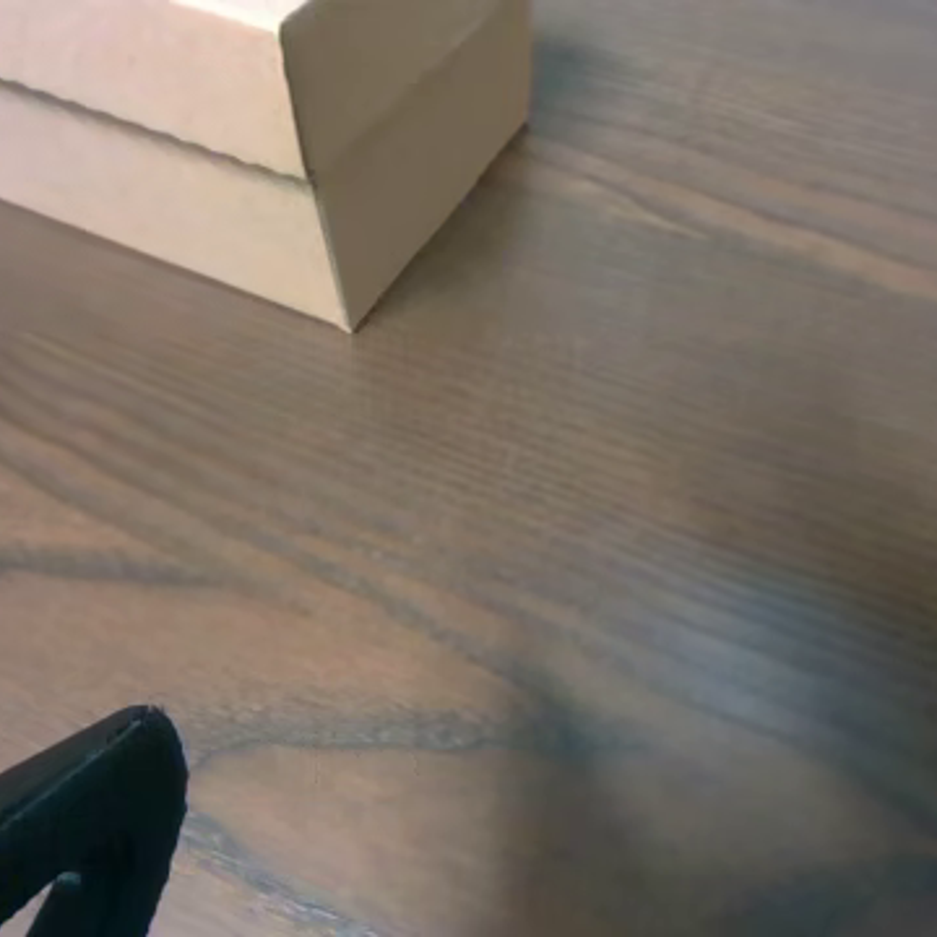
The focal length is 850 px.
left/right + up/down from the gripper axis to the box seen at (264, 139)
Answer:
Left 80mm, then up 58mm
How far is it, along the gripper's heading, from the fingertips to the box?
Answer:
~154mm
